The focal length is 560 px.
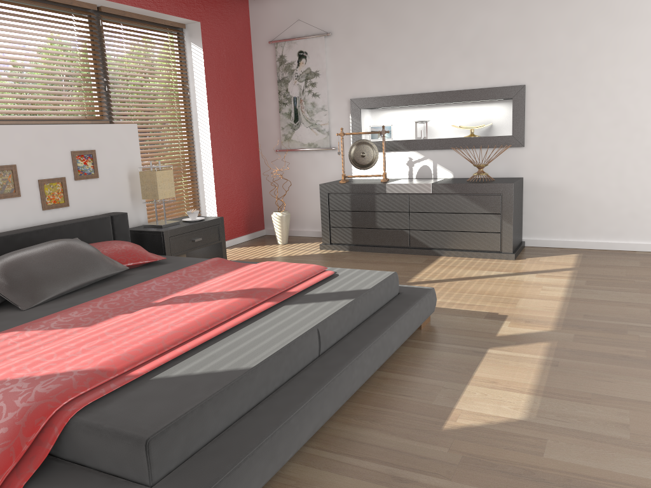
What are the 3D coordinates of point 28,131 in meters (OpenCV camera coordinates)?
(-1.88, -0.71, 3.56)

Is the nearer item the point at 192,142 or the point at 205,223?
the point at 205,223

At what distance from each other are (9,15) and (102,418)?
3.25 meters

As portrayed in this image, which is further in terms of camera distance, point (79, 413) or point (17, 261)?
point (17, 261)

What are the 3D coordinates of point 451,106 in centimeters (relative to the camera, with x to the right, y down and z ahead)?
(118, -128, 525)

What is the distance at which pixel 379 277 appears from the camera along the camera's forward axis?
115 inches

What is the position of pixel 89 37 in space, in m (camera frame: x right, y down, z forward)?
(-1.79, -1.57, 4.27)

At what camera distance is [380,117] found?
18.3 ft

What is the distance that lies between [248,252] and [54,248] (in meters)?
2.39

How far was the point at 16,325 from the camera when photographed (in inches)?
95.1

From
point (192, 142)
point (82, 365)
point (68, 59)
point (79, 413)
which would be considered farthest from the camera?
point (192, 142)

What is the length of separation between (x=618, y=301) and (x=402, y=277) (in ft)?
4.61

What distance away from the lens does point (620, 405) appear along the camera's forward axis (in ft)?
6.90

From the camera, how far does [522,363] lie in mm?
2522

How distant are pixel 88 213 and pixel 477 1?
3.55 meters

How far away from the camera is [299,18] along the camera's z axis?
5.52m

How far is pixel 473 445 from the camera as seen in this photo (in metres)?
1.89

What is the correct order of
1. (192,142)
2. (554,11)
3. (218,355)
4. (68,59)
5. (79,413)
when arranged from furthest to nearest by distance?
(192,142) → (554,11) → (68,59) → (218,355) → (79,413)

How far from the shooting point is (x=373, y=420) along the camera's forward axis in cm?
208

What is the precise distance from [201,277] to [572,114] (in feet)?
11.0

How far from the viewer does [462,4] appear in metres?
4.80

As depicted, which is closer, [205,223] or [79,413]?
[79,413]

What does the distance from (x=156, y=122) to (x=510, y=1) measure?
124 inches
